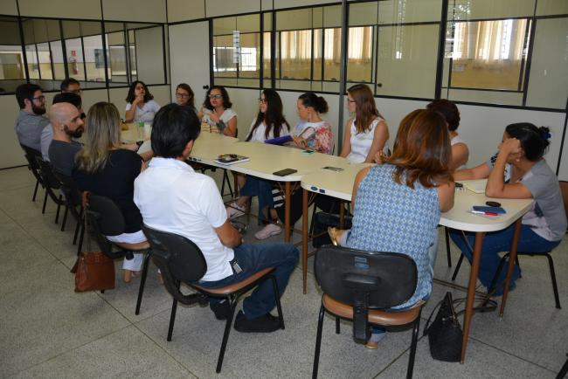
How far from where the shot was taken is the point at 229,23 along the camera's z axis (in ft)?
23.0

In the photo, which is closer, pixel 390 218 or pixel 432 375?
pixel 390 218

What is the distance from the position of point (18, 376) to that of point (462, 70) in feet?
15.1

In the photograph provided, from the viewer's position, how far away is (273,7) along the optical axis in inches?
243

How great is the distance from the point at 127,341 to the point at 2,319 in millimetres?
858

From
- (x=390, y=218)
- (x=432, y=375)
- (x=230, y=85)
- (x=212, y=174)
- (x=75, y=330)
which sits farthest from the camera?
(x=230, y=85)

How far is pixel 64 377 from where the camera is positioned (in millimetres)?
2148

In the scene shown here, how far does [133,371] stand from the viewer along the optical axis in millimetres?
2184

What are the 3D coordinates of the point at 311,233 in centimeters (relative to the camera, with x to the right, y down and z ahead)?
(24, 38, 381)

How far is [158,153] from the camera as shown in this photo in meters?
1.98

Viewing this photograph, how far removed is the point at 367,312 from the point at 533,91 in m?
3.50

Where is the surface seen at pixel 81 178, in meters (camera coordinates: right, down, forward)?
(-1.22, -0.07, 2.66)

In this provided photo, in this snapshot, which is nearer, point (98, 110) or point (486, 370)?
point (486, 370)

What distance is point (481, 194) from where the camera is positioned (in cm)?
242

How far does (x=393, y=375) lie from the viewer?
7.06 feet

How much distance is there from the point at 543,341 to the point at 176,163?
2.17 m

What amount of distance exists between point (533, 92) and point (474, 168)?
2.01 meters

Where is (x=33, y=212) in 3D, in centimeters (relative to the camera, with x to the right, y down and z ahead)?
(-258, 24, 454)

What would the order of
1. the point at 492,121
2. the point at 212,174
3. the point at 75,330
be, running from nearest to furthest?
the point at 75,330 → the point at 492,121 → the point at 212,174

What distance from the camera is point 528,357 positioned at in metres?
2.27

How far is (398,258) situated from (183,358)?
130cm

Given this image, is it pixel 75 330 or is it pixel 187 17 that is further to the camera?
pixel 187 17

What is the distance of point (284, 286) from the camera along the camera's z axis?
2.47 m
